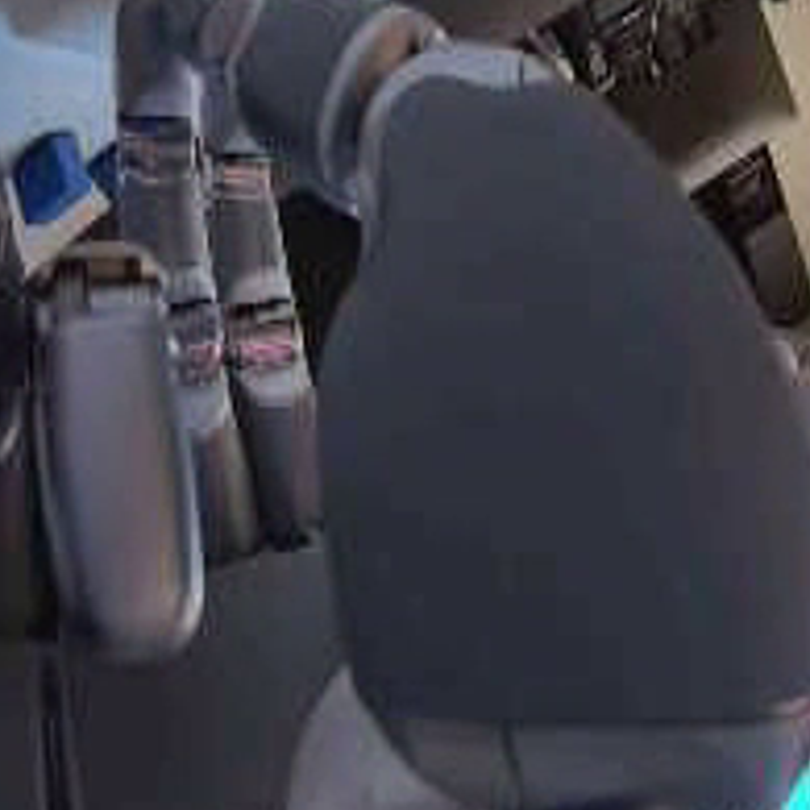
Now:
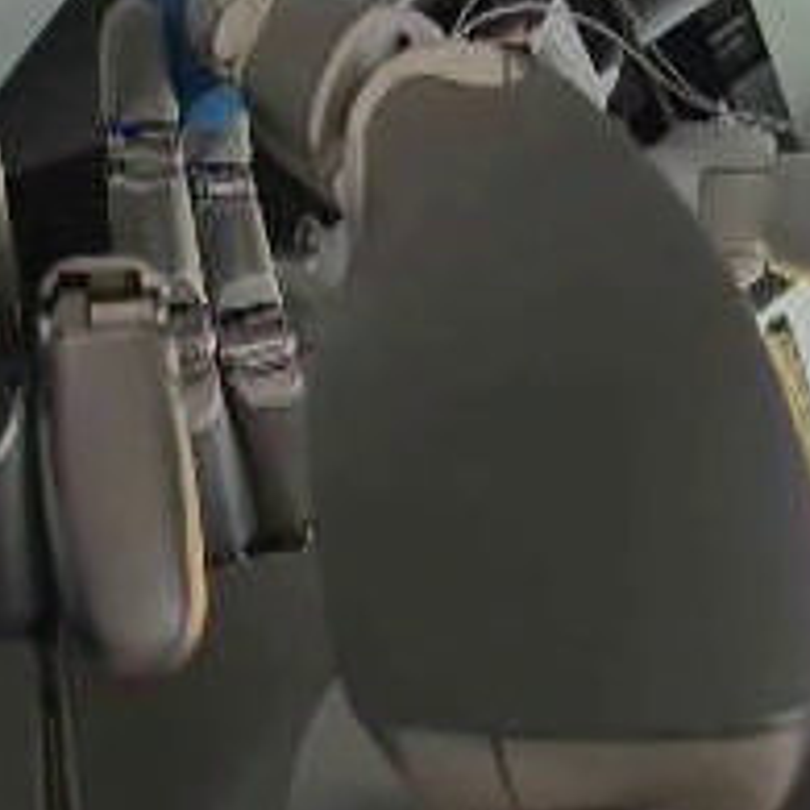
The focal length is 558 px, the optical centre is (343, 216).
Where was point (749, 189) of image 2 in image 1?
hidden
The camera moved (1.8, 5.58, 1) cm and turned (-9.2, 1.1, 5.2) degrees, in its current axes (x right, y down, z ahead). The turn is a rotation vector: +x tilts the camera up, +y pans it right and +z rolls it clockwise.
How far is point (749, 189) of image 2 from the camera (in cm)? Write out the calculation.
Same point in image 1: hidden, so can't triangulate
Depth by eye ≈ 38.6 cm
